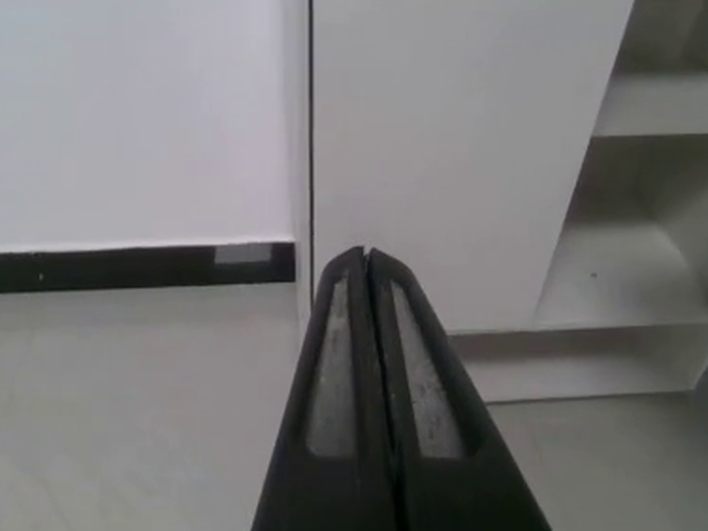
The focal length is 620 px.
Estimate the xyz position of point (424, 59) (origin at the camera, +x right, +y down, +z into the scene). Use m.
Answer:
(0.050, -0.150, 0.456)

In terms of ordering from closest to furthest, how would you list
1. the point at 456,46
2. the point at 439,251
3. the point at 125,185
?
the point at 456,46 → the point at 439,251 → the point at 125,185

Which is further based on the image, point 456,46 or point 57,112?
point 57,112

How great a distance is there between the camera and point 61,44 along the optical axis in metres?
0.638

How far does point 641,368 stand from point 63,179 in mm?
735

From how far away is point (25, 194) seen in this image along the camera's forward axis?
721 mm

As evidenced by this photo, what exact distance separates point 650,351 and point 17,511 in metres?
0.733

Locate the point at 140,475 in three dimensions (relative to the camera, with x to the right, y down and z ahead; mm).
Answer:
(-223, 217, 610)

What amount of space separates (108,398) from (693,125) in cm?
65.4

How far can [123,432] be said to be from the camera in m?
0.648

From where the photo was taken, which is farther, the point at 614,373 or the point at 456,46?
the point at 614,373

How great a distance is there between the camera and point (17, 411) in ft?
2.152

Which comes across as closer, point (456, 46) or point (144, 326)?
point (456, 46)

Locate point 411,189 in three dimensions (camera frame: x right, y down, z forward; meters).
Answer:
(0.046, -0.064, 0.520)

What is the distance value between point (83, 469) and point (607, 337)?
2.048 ft

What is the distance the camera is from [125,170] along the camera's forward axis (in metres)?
0.724

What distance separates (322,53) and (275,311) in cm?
41.9

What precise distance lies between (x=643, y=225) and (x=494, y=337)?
0.226 metres

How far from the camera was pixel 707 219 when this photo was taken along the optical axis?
0.667m

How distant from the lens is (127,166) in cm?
72.1

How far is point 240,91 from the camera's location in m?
0.692

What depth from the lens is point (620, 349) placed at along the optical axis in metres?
0.762

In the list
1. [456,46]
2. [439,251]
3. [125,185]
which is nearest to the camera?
[456,46]
